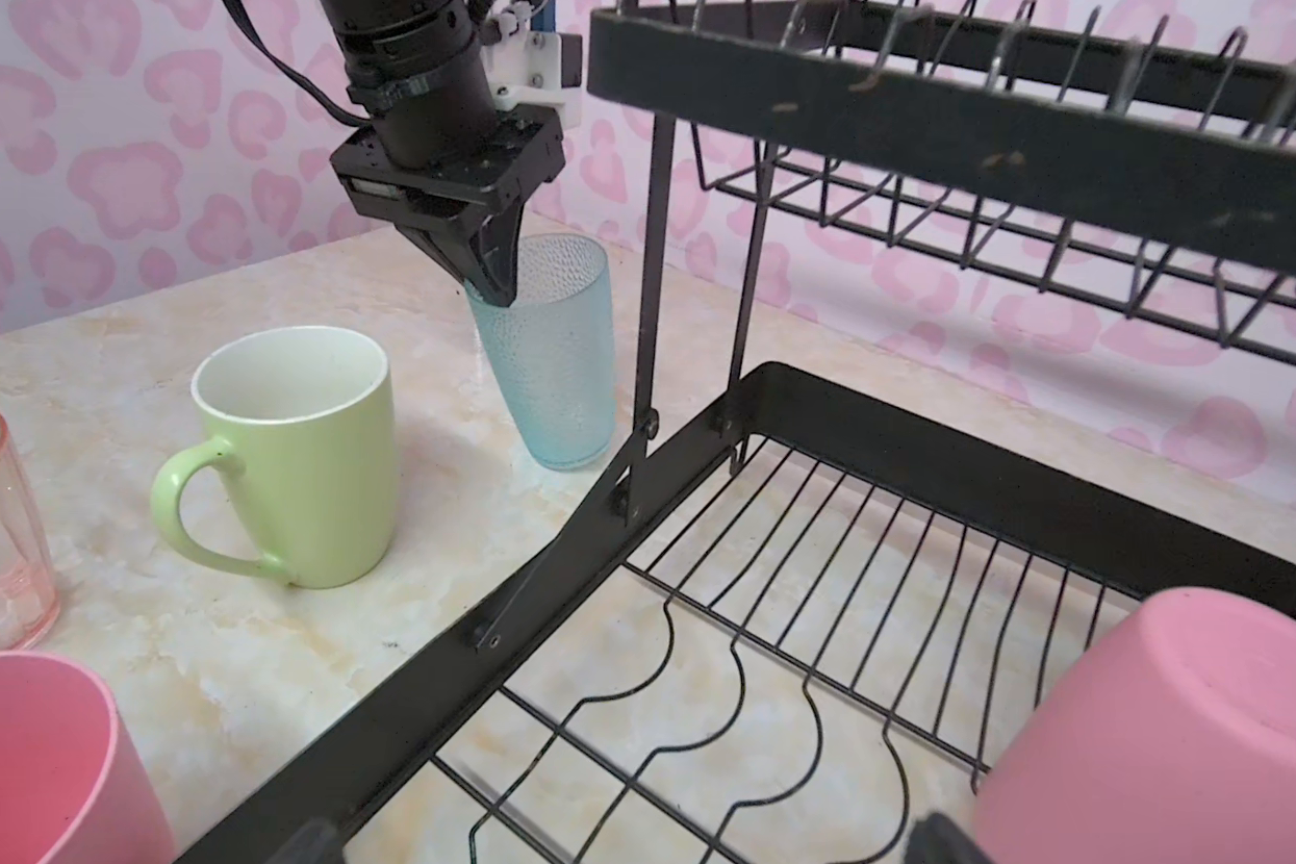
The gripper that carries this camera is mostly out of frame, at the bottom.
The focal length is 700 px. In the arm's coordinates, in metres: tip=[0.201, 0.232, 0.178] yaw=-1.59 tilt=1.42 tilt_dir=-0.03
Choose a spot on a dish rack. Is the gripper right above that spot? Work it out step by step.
Dish rack: pixel (1225, 191)
Spot straight below the gripper: below the image
Gap right in the image ≈ 0.101 m
Gap up in the image ≈ 0.074 m
Image right, in the arm's axes = (cos(yaw), sin(yaw)) = (cos(-1.59), sin(-1.59)) = (-0.019, -1.000)
Image up, in the arm's axes = (-sin(yaw), cos(yaw)) = (1.000, -0.019)
Move = gap right × image right + gap up × image up = 0.101 × (-0.019, -1.000) + 0.074 × (1.000, -0.019) = (0.072, -0.102) m
Target = tip + move = (0.201, 0.232) + (0.072, -0.102) = (0.273, 0.130) m
Length of the move = √(0.072² + (-0.102)²) = 0.125 m
Lined up (within 0.02 m)? 0.125 ≥ 0.02, so no
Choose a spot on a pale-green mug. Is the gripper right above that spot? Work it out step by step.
Pale-green mug: pixel (288, 395)
Spot straight below the gripper: below the image
Gap right in the image ≈ -0.159 m
Gap up in the image ≈ 0.263 m
Image right, in the arm's axes = (cos(yaw), sin(yaw)) = (cos(-1.59), sin(-1.59)) = (-0.019, -1.000)
Image up, in the arm's axes = (-sin(yaw), cos(yaw)) = (1.000, -0.019)
Move = gap right × image right + gap up × image up = -0.159 × (-0.019, -1.000) + 0.263 × (1.000, -0.019) = (0.266, 0.154) m
Target = tip + move = (0.201, 0.232) + (0.266, 0.154) = (0.467, 0.386) m
Length of the move = √(0.266² + 0.154²) = 0.307 m
Lined up (within 0.02 m)? 0.307 ≥ 0.02, so no
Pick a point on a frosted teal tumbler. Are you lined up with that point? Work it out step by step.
Frosted teal tumbler: pixel (545, 338)
Spot straight below the gripper: below the image
Gap right in the image ≈ -0.031 m
Gap up in the image ≈ 0.288 m
Image right, in the arm's axes = (cos(yaw), sin(yaw)) = (cos(-1.59), sin(-1.59)) = (-0.019, -1.000)
Image up, in the arm's axes = (-sin(yaw), cos(yaw)) = (1.000, -0.019)
Move = gap right × image right + gap up × image up = -0.031 × (-0.019, -1.000) + 0.288 × (1.000, -0.019) = (0.289, 0.026) m
Target = tip + move = (0.201, 0.232) + (0.289, 0.026) = (0.490, 0.258) m
Length of the move = √(0.289² + 0.026²) = 0.290 m
Lined up (within 0.02 m)? 0.290 ≥ 0.02, so no
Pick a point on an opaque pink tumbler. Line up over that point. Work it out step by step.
Opaque pink tumbler: pixel (1184, 785)
Spot straight below the gripper: below the image
Gap right in the image ≈ 0.156 m
Gap up in the image ≈ 0.056 m
Image right, in the arm's axes = (cos(yaw), sin(yaw)) = (cos(-1.59), sin(-1.59)) = (-0.019, -1.000)
Image up, in the arm's axes = (-sin(yaw), cos(yaw)) = (1.000, -0.019)
Move = gap right × image right + gap up × image up = 0.156 × (-0.019, -1.000) + 0.056 × (1.000, -0.019) = (0.053, -0.157) m
Target = tip + move = (0.201, 0.232) + (0.053, -0.157) = (0.254, 0.075) m
Length of the move = √(0.053² + (-0.157)²) = 0.166 m
Lined up before the move (within 0.02 m)? 0.166 ≥ 0.02, so no
